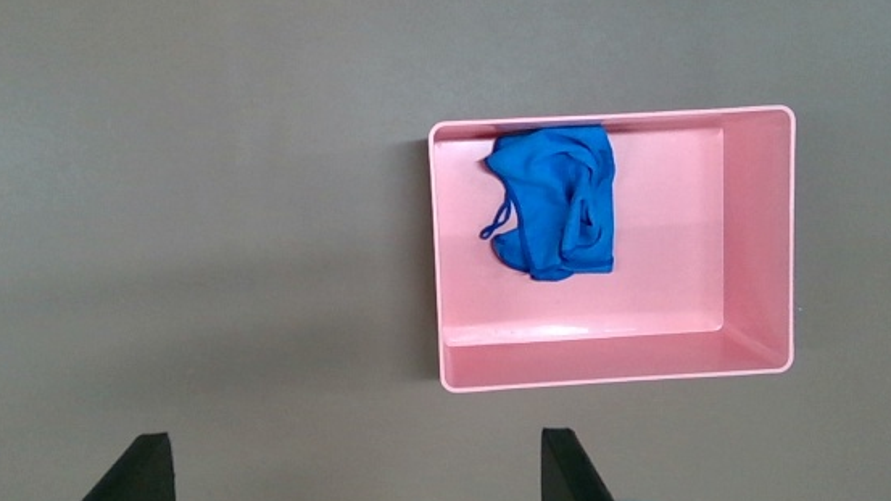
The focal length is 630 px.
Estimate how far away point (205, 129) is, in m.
0.640
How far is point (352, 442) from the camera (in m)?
0.675
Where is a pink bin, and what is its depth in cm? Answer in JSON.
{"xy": [693, 302], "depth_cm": 66.3}
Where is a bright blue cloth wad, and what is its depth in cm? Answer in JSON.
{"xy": [558, 171], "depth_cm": 60.4}
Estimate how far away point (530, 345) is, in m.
0.660
